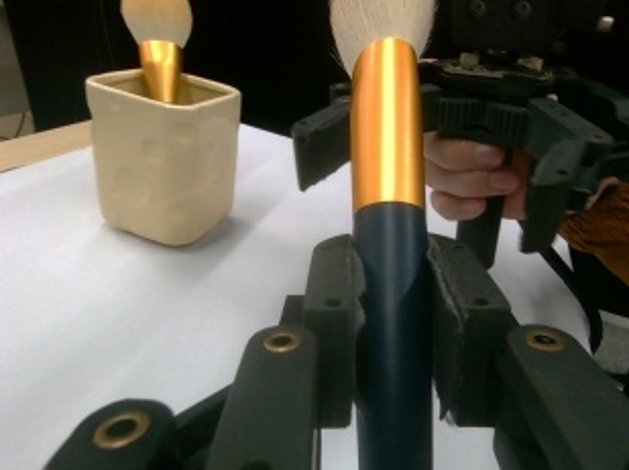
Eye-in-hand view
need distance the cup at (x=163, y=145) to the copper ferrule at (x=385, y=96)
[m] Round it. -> Close to 0.23 m.
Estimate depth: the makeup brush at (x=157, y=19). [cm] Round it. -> The camera is 31 cm from the makeup brush at (x=157, y=19).
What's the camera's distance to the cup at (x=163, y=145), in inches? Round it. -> Approximately 11 in.
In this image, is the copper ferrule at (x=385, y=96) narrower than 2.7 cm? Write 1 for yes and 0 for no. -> 1
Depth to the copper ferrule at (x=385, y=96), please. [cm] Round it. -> 9 cm or so.
